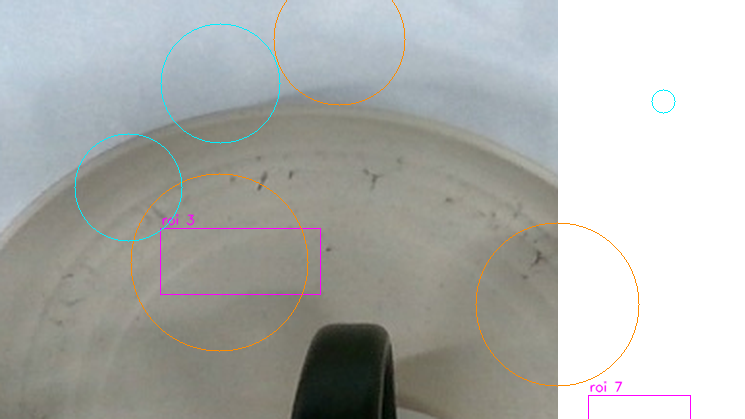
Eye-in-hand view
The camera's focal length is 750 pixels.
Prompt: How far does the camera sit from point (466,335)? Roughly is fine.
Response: Looking through the camera, point (466,335) is about 22 cm away.

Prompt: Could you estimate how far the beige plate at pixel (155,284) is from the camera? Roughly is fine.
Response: The beige plate at pixel (155,284) is at a depth of 23 cm.

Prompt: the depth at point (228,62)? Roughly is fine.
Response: From the lens, point (228,62) is about 21 cm away.

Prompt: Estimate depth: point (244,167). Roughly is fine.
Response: The camera is separated from point (244,167) by 21 cm.

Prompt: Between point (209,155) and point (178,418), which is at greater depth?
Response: From the camera's viewpoint, the farther of point (209,155) and point (178,418) is point (178,418).

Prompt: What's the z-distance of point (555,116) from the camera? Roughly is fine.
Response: In this image, the depth of point (555,116) is roughly 20 cm.

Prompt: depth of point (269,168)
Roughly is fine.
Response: Point (269,168) sits 21 cm from the camera.

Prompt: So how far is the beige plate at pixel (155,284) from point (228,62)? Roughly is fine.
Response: The distance separating the beige plate at pixel (155,284) and point (228,62) is roughly 7 cm.

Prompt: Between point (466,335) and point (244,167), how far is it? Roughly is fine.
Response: The 3D distance between point (244,167) and point (466,335) comes to 8 cm.

